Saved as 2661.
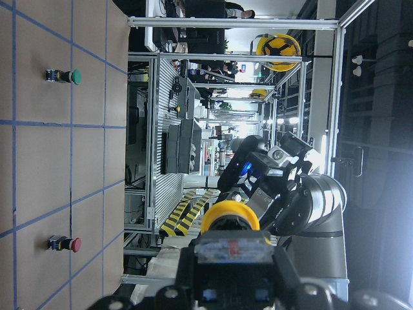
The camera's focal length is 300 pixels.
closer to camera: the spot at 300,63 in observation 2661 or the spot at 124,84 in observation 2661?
The spot at 300,63 in observation 2661 and the spot at 124,84 in observation 2661 differ in depth, and the closer of them is the spot at 124,84 in observation 2661.
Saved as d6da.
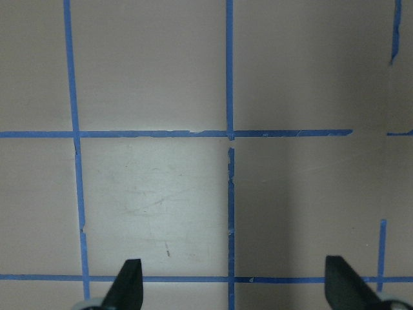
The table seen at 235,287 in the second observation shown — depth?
Along the camera's viewing axis, the table seen at 235,287 in the second observation shown is 49.3 cm out.
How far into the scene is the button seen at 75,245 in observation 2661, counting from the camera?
The camera's distance to the button seen at 75,245 in observation 2661 comes out to 79.7 cm.
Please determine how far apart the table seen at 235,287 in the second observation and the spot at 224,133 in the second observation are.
The spot at 224,133 in the second observation lies at a distance from the table seen at 235,287 in the second observation of about 25.3 cm.
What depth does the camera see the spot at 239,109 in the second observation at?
The picture puts the spot at 239,109 in the second observation at a depth of 45.6 cm.
